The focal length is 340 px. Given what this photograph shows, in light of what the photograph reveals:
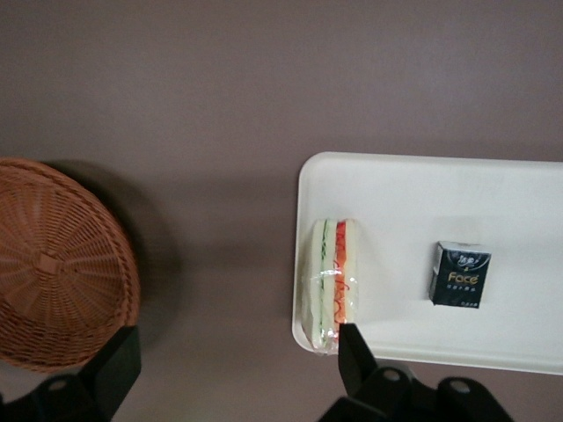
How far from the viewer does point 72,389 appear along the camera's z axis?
0.096m

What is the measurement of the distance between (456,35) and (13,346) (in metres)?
0.678

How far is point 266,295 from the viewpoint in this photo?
1.502ft

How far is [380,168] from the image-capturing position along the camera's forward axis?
397 millimetres

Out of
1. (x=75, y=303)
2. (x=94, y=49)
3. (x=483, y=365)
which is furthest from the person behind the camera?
(x=75, y=303)

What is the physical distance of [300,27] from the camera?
369mm

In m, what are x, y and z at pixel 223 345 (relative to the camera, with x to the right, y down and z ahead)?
(-0.086, 0.185, 0.486)

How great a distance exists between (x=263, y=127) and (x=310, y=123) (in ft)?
0.179

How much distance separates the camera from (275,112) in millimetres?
394

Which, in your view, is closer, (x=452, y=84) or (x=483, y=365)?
(x=452, y=84)

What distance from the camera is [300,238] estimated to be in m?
0.430

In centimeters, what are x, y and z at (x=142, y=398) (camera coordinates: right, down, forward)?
(-22.0, 28.6, 52.8)

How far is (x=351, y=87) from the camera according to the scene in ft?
1.242

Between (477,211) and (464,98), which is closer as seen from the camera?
(464,98)

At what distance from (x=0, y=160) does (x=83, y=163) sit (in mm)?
81

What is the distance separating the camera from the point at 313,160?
0.402m

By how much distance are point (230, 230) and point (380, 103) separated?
0.235 meters

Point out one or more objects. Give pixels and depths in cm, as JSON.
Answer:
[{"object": "sandwich", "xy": [329, 283], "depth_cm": 39.3}, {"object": "basket", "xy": [54, 272], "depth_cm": 46.4}, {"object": "small black packet", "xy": [459, 273], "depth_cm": 39.0}, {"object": "tray", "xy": [493, 188], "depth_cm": 39.0}]
